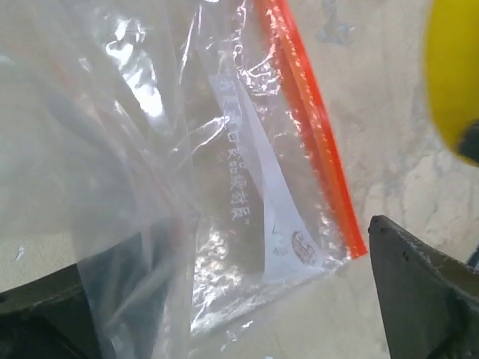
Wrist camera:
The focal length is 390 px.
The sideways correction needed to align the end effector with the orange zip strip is 14 mm right.
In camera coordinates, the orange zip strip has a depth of 267 mm.
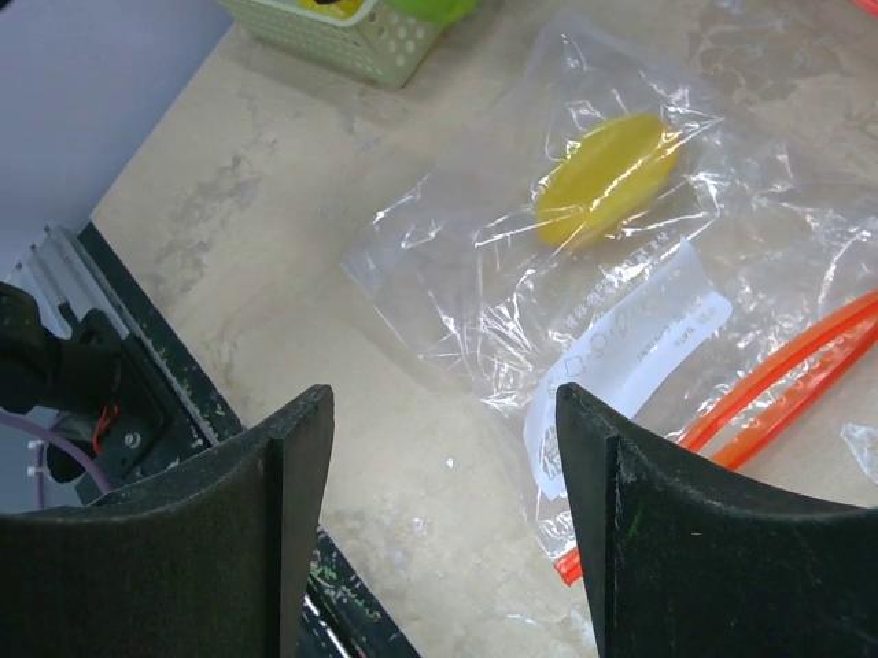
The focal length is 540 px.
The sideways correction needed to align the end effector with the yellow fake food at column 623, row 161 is 103 mm right.
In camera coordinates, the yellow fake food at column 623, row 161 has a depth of 311 mm.
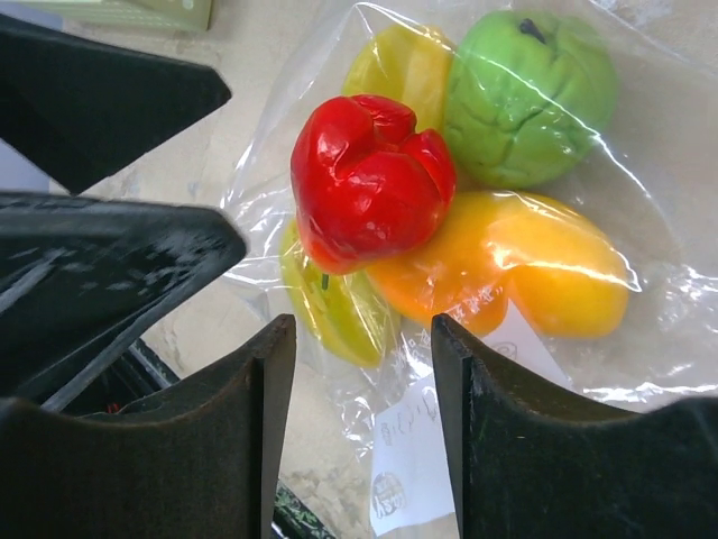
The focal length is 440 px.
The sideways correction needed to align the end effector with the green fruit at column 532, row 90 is 58 mm right.
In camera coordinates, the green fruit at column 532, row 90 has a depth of 149 mm.
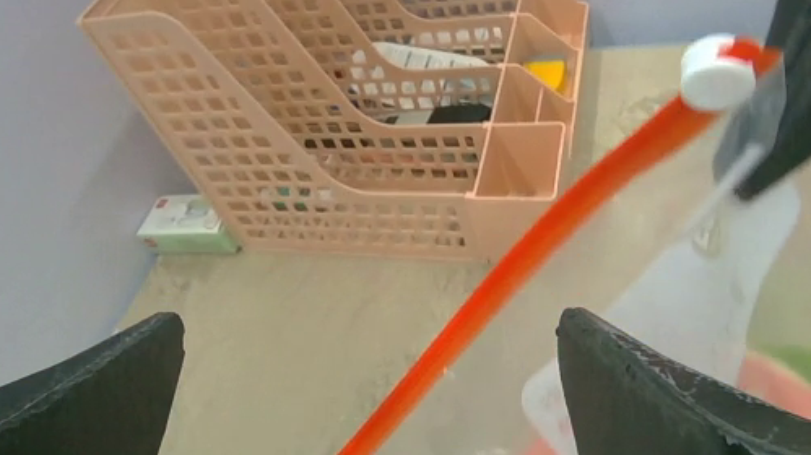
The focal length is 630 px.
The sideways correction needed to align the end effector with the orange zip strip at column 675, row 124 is 74 mm right.
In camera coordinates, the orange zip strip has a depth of 153 mm.
